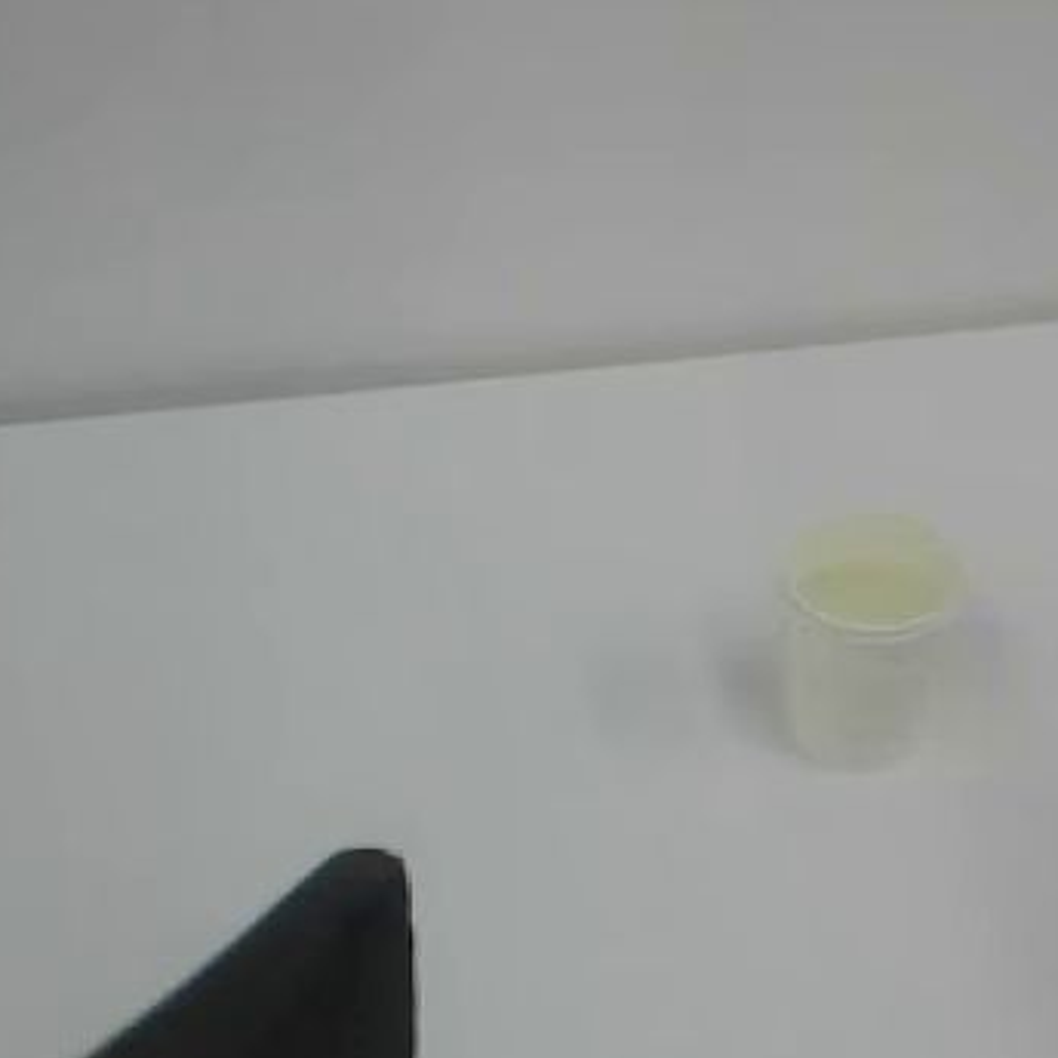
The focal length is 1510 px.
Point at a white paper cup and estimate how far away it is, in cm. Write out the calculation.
Pixel: (875, 579)
Opposite edges: (867, 768), (877, 516)
Size in pixels = sqrt((877 - 867)^2 + (768 - 516)^2) = 252 px
Real size: about 10.0 cm
Depth = focal length * real size / size in pixels = 1510 * 10.0 / 252 = 59.9 cm
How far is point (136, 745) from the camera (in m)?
0.578
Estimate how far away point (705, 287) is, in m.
0.821
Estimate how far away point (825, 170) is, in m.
0.792
